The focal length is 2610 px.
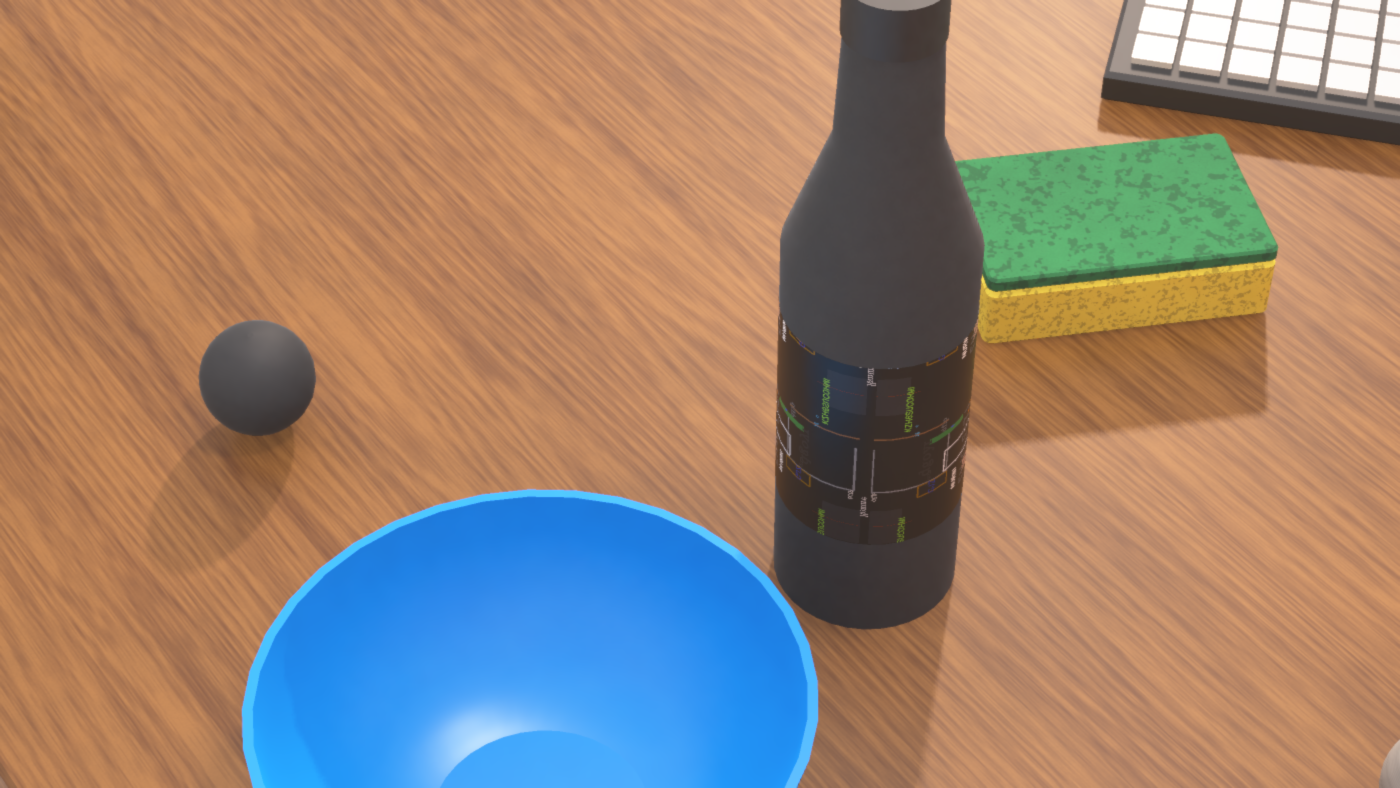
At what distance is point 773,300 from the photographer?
95.5 cm

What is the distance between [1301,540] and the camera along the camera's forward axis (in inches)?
34.12

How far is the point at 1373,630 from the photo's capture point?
83.8 centimetres

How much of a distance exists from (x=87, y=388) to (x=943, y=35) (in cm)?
36.9

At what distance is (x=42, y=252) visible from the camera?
0.976 meters

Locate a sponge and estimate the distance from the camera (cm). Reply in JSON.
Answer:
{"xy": [1117, 238], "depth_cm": 93.0}

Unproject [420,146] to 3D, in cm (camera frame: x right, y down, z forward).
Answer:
(-11.0, -9.7, 102.1)

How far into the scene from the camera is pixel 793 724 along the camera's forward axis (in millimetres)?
752

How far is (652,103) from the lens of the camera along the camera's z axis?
1.041 metres

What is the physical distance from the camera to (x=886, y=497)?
2.615 ft

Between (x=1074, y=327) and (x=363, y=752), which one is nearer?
(x=363, y=752)

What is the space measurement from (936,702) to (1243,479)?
147 mm

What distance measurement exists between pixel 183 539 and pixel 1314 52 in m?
0.484

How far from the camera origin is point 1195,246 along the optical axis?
927mm

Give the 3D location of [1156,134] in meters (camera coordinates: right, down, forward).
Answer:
(0.179, -0.102, 1.024)

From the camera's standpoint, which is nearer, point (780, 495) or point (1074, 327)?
point (780, 495)

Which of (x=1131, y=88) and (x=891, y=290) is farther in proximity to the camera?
(x=1131, y=88)

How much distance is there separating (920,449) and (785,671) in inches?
3.14
